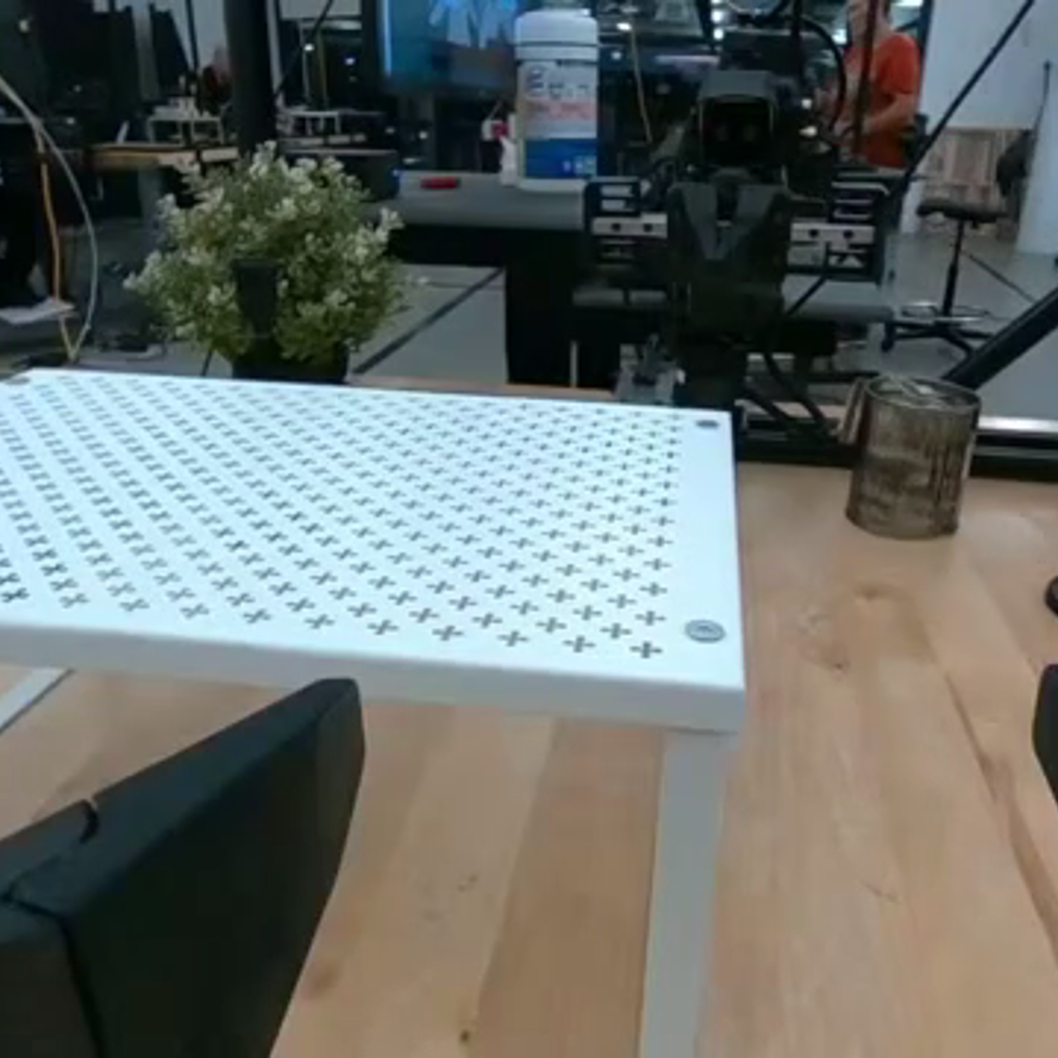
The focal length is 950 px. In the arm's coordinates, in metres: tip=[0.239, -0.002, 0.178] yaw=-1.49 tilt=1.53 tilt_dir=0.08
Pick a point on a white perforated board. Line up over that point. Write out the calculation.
White perforated board: at (462, 548)
Going straight down, the gripper lands: below the image
Error right in the image ≈ -0.051 m
Error up in the image ≈ 0.162 m
Image right, in the arm's axes = (cos(yaw), sin(yaw)) = (cos(-1.49), sin(-1.49)) = (0.081, -0.997)
Image up, in the arm's axes = (-sin(yaw), cos(yaw)) = (0.997, 0.081)
Move = error right × image right + error up × image up = -0.051 × (0.081, -0.997) + 0.162 × (0.997, 0.081) = (0.157, 0.064) m
Target = tip + move = (0.239, -0.002) + (0.157, 0.064) = (0.396, 0.062) m
Distance to move = √(0.157² + 0.064²) = 0.170 m
Lined up before the move (within 0.02 m)? 0.170 ≥ 0.02, so no
